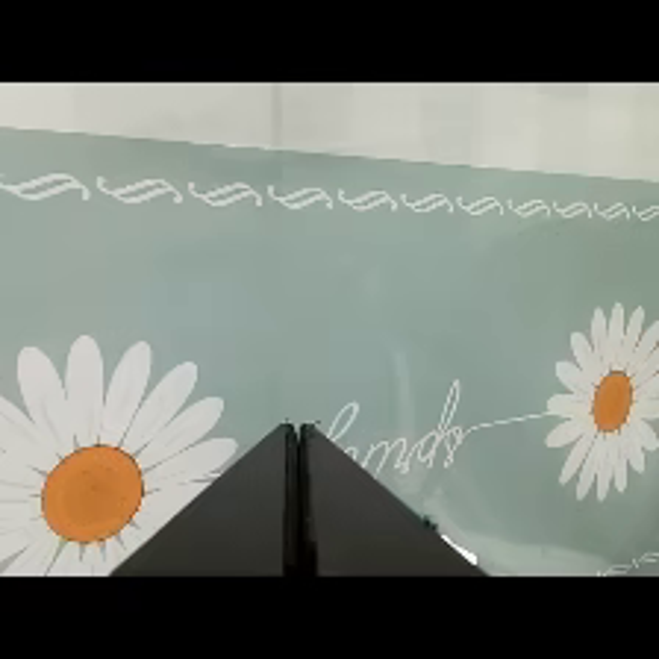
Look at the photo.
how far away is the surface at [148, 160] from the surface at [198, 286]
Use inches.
2.0 inches.
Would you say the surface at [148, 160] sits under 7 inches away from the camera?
No.
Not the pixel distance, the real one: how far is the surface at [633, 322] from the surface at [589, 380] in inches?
2.0 inches.
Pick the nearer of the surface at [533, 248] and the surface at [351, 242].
The surface at [351, 242].
